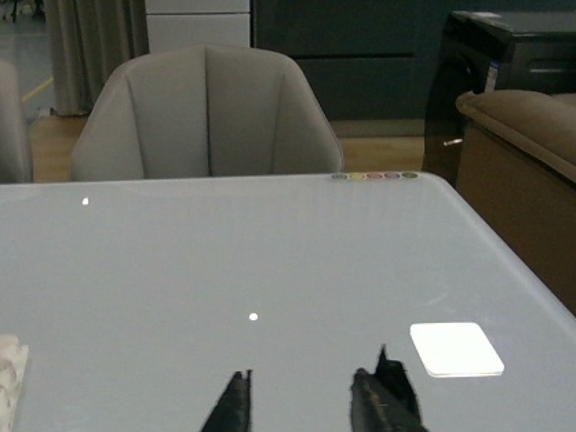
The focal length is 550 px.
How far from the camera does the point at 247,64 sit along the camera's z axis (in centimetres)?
104.1

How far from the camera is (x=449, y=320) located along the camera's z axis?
0.570m

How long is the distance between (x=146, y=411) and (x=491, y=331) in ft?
1.121

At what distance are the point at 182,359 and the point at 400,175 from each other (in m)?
0.543

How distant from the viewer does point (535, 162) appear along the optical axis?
141.7 cm

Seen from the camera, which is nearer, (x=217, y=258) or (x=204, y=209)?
(x=217, y=258)

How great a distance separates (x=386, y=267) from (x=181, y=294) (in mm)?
245

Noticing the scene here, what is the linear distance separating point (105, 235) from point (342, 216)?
329 mm

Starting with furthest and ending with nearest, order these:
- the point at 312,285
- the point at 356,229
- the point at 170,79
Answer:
the point at 170,79 → the point at 356,229 → the point at 312,285

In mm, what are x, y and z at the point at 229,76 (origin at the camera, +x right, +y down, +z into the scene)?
(-111, -258, 1037)

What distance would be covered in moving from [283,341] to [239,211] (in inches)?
11.79

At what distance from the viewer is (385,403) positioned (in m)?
0.086

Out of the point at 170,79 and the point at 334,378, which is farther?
the point at 170,79

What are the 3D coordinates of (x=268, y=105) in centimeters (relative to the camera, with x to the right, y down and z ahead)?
(-3.9, -20.1, 102.4)

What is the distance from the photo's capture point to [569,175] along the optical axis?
1278mm

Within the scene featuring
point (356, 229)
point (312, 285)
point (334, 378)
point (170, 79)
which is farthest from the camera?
point (170, 79)

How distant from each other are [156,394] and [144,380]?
0.89 inches

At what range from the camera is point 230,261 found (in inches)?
26.16

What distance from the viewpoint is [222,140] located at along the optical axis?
3.436 feet

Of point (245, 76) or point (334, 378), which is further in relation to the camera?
point (245, 76)

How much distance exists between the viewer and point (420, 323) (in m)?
0.563

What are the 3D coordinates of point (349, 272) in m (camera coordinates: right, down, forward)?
(0.070, 0.067, 0.649)

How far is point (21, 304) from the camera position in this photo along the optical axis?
0.564m
